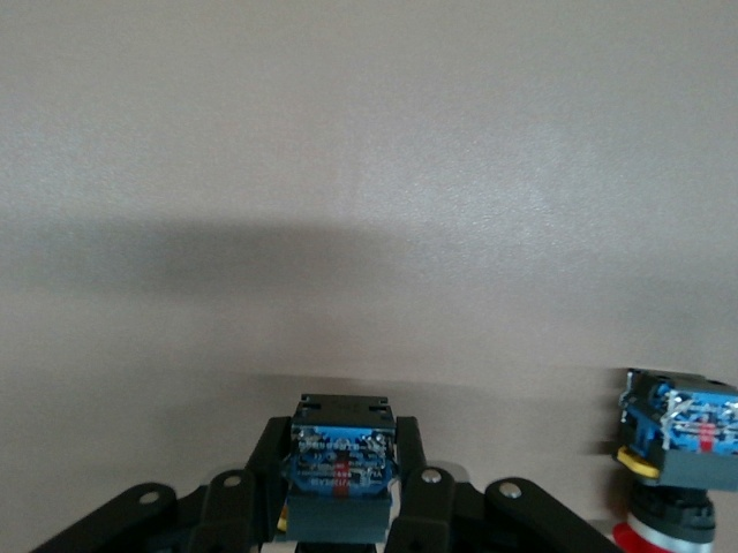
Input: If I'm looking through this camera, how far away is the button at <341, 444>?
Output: 0.137 meters
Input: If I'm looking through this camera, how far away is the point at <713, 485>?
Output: 0.165 meters
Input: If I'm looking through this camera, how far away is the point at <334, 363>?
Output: 0.189 meters
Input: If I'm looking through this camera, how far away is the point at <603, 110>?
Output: 0.178 meters
